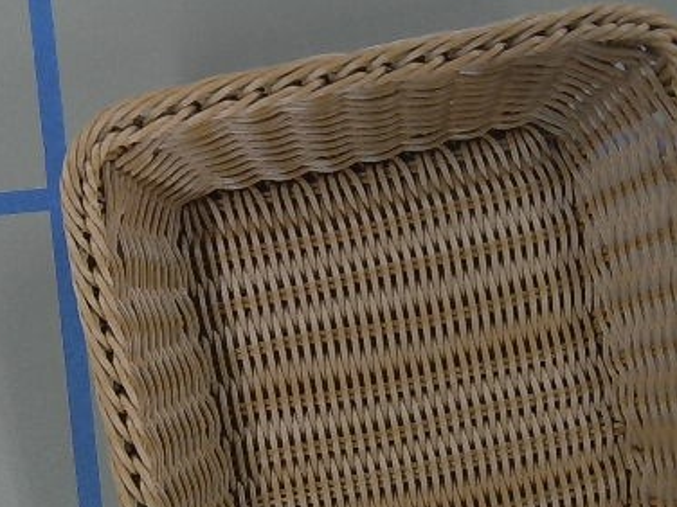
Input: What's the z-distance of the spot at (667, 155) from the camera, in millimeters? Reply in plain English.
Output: Somewhere near 336 millimeters.
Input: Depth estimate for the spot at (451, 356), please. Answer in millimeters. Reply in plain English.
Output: Its depth is about 369 millimeters.
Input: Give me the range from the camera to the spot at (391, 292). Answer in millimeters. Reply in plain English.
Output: Approximately 368 millimeters.
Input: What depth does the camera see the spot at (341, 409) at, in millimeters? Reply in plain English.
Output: 364 millimeters from the camera.
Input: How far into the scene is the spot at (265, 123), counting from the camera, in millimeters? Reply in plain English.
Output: 327 millimeters.
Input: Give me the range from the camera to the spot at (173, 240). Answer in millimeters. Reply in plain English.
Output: Maybe 355 millimeters.
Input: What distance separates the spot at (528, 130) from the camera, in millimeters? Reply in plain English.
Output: It's 376 millimeters away.
